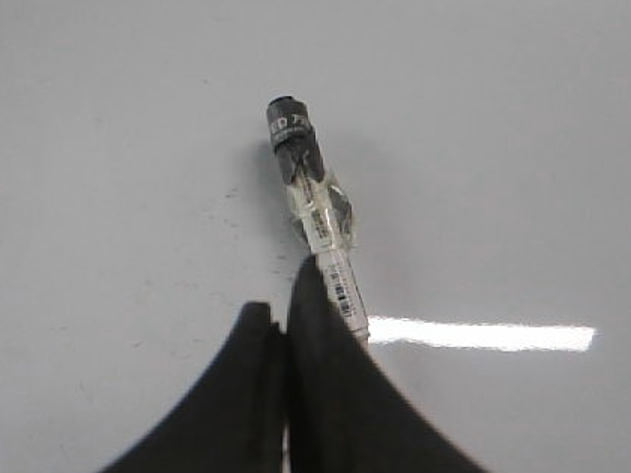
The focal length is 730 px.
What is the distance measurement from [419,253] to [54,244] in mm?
174

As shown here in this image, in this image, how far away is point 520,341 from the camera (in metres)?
0.35

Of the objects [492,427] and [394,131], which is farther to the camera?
[394,131]

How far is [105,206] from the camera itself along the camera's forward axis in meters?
0.35

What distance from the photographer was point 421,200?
358mm

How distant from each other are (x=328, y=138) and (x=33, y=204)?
5.75 inches

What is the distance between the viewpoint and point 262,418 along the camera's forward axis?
0.283 feet

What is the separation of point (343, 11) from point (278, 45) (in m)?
0.04

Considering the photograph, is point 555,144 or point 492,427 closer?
point 492,427

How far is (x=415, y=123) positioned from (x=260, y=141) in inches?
3.05

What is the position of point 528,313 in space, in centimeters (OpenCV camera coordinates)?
(9.9, 3.5, 35.0)

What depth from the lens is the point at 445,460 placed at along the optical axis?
0.254ft

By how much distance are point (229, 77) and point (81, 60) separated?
0.246 ft

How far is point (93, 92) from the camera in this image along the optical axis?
363 millimetres

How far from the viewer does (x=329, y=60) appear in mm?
370

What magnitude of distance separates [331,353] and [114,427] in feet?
0.86

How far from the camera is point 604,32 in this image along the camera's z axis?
377mm

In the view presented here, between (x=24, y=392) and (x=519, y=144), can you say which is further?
(x=519, y=144)

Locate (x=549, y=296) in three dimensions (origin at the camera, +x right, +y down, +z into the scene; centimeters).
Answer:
(10.9, 2.8, 35.2)

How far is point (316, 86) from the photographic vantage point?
0.37 metres

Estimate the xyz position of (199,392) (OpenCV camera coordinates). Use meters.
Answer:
(-0.014, 0.019, 0.093)
